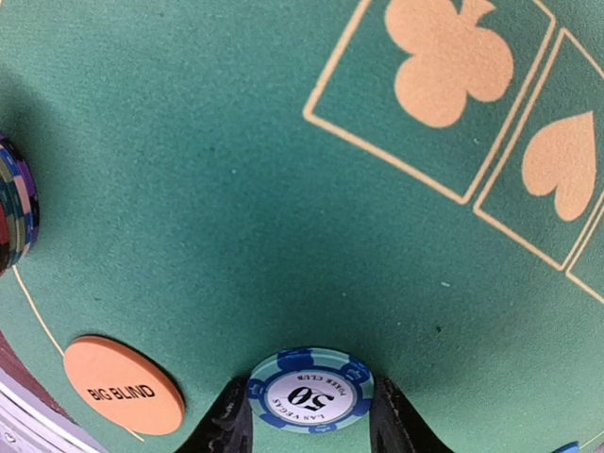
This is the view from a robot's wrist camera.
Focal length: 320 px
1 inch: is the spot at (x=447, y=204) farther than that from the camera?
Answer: yes
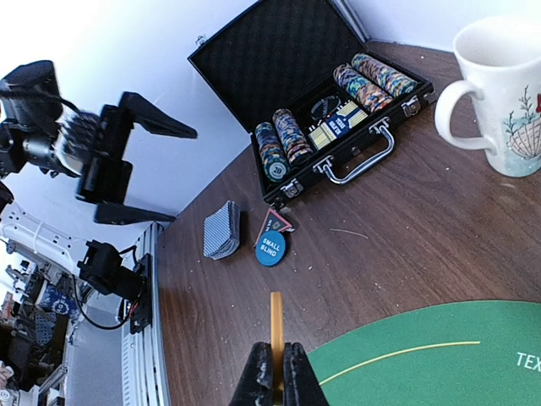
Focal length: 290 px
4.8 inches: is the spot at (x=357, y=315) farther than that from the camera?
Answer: yes
